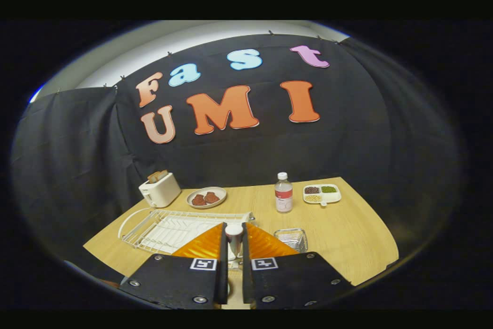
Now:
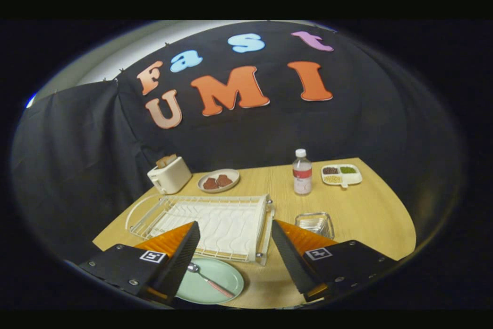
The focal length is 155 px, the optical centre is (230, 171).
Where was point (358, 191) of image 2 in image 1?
[336, 209]
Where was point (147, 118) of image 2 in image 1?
[141, 132]
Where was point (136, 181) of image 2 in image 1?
[126, 192]
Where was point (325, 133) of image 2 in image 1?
[309, 154]
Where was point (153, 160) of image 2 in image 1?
[144, 174]
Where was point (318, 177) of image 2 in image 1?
[300, 196]
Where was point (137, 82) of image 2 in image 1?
[135, 92]
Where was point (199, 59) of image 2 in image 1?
[197, 74]
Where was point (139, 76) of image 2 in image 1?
[138, 86]
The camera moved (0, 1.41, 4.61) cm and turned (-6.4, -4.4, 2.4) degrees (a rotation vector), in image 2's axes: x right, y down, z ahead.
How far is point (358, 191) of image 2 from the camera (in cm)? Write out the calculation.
In image 1: (336, 209)
Lens distortion: too large to triangulate
Estimated depth ≈ 38.2 cm
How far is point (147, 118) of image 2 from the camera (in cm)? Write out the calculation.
In image 1: (141, 132)
Lens distortion: too large to triangulate
Estimated depth ≈ 93.3 cm
